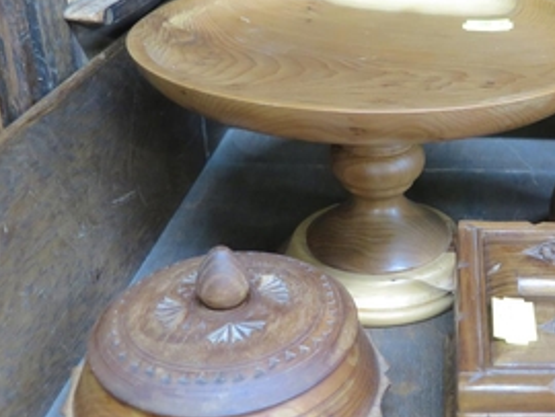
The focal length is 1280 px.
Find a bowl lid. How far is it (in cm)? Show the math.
Pixel: (223, 335)
Edge pixels: (89, 358), (356, 313)
Apparent size = √((356 - 89)² + (358 - 313)²) = 271 px
Actual size ≈ 11.8 cm
Depth = focal length · actual size / apparent size = 1280 · 11.8 / 271 = 55.7 cm
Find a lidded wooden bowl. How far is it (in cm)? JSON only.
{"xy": [225, 387], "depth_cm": 53.3}
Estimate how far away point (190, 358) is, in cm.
54.1
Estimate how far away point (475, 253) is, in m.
0.614
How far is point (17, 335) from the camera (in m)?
0.585
